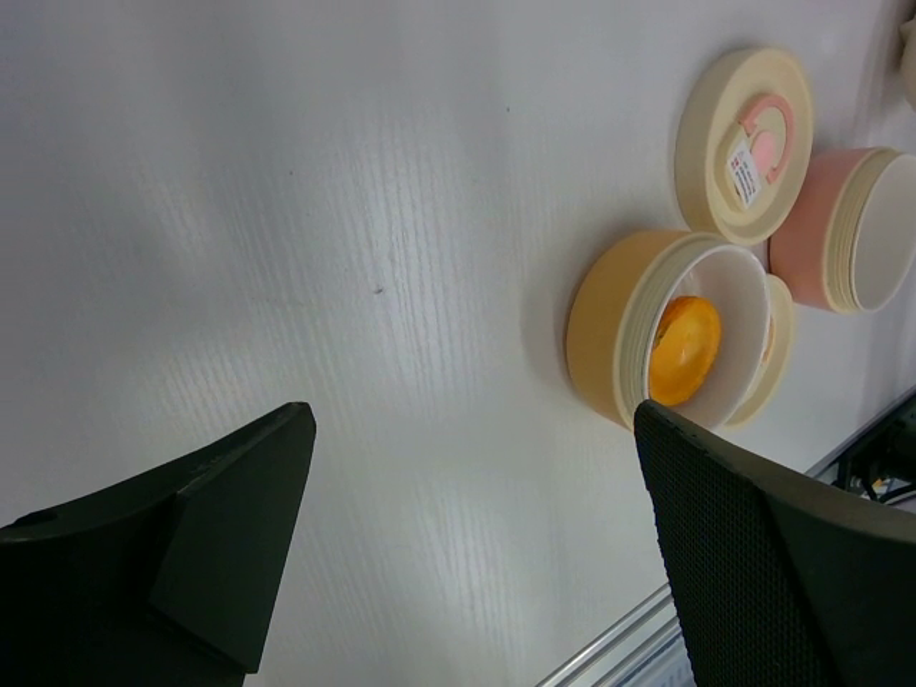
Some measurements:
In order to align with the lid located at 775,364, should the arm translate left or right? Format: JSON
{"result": "right"}
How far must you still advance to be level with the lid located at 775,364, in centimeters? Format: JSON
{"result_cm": 17.9}
